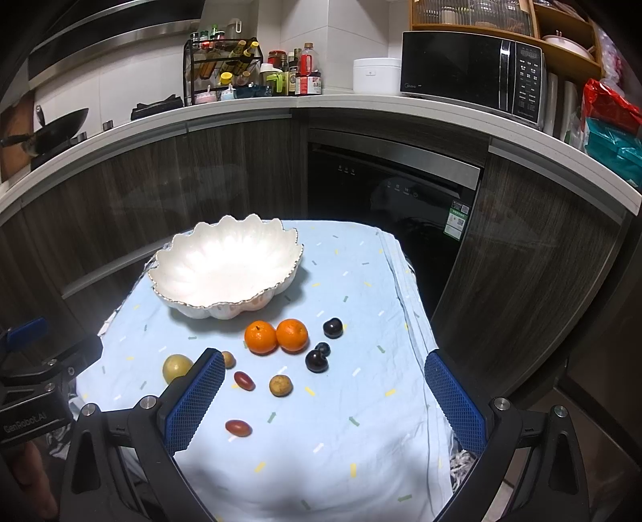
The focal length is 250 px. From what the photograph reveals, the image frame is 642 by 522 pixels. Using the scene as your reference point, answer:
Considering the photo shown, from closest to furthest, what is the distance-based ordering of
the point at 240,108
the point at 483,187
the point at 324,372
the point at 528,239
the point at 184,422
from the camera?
1. the point at 184,422
2. the point at 324,372
3. the point at 528,239
4. the point at 483,187
5. the point at 240,108

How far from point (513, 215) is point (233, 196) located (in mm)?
784

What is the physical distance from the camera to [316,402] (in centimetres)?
26.7

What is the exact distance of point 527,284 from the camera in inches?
14.84

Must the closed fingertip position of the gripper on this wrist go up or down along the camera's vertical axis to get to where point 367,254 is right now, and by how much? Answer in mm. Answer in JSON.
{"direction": "up", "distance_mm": 84}

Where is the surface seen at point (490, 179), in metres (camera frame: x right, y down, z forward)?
(0.321, -0.188, 0.371)

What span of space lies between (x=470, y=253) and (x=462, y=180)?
15.8 cm

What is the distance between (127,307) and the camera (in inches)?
14.22

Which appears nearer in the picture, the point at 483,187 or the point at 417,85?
the point at 483,187

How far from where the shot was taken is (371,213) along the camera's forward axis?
2.239 feet

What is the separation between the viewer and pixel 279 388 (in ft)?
0.868

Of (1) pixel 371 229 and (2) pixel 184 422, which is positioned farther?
(1) pixel 371 229

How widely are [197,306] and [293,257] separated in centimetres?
19.0

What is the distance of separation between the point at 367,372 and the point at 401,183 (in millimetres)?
455

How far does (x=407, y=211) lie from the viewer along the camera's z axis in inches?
22.75

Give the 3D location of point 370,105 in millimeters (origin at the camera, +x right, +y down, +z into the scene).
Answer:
(113, -408, 481)

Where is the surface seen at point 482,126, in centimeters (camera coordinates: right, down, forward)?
(28.0, -26.6, 31.0)

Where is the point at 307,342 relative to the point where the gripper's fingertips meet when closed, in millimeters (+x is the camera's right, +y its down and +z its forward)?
(-23, 56, 213)

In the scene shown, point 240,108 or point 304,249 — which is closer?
point 304,249

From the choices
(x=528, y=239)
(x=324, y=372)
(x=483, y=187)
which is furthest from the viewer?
(x=483, y=187)

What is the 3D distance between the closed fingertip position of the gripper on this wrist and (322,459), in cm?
17.5

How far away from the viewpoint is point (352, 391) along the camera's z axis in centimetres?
27.9

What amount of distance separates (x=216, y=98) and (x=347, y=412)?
1.073 metres

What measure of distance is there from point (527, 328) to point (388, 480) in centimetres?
44.7

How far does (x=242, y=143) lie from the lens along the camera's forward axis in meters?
0.668

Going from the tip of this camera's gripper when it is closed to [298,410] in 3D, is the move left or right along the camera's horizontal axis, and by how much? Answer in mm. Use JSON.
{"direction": "left", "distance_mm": 31}

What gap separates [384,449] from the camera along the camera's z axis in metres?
0.213
